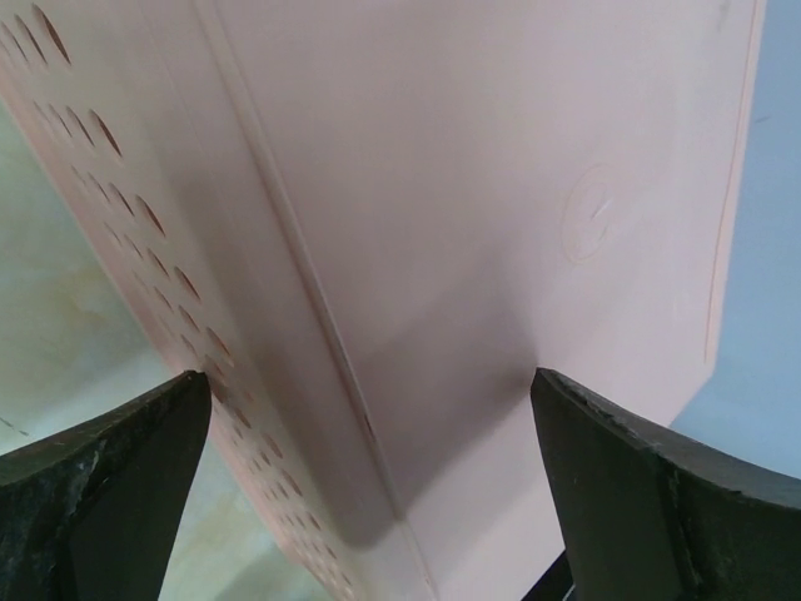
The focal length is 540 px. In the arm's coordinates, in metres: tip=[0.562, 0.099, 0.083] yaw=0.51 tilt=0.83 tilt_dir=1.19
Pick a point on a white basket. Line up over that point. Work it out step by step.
White basket: pixel (401, 190)
Spot straight below the gripper: (370, 378)
Offset right in the image ≈ -0.010 m (measured in the arm's xy plane; from this camera angle, the point appears right of the landing spot)
Offset up in the image ≈ 0.055 m
Image right, in the arm's axes = (cos(yaw), sin(yaw)) = (cos(0.51), sin(0.51)) = (0.873, 0.488)
Image up, in the arm's axes = (-sin(yaw), cos(yaw)) = (-0.488, 0.873)
Move = offset right × image right + offset up × image up = -0.010 × (0.873, 0.488) + 0.055 × (-0.488, 0.873) = (-0.036, 0.043) m
Target = tip + move = (0.562, 0.099) + (-0.036, 0.043) = (0.526, 0.142) m
Distance to move = √((-0.036)² + 0.043²) = 0.056 m
Lined up before the move (within 0.02 m)? 0.056 ≥ 0.02, so no
